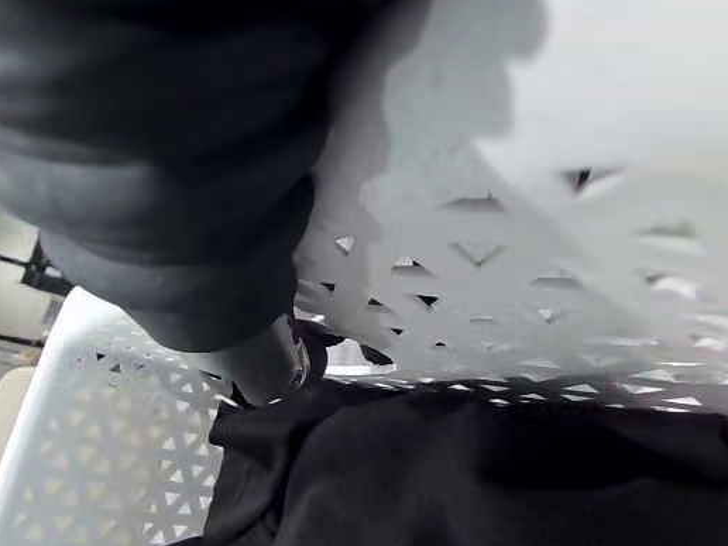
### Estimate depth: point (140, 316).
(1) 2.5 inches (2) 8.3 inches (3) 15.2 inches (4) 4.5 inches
(1)

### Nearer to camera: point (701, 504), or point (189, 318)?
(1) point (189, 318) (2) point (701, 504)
(1)

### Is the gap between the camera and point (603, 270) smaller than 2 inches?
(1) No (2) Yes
(1)

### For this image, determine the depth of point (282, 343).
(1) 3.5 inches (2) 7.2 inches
(1)

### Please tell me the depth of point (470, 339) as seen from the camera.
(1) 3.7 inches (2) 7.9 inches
(1)

